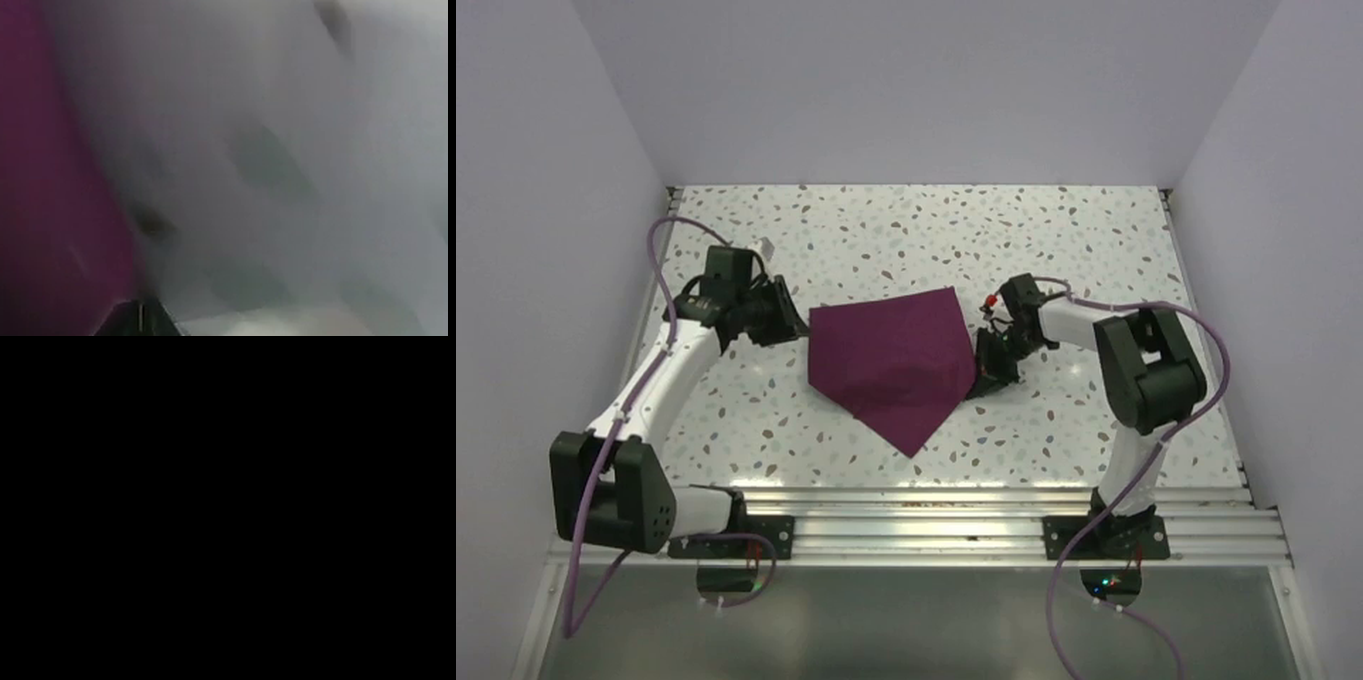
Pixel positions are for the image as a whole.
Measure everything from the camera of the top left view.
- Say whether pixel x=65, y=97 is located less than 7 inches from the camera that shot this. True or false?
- true
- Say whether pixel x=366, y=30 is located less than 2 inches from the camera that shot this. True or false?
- false
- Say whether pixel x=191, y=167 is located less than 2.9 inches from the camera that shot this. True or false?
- false
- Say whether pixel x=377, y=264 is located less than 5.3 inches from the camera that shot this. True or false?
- true
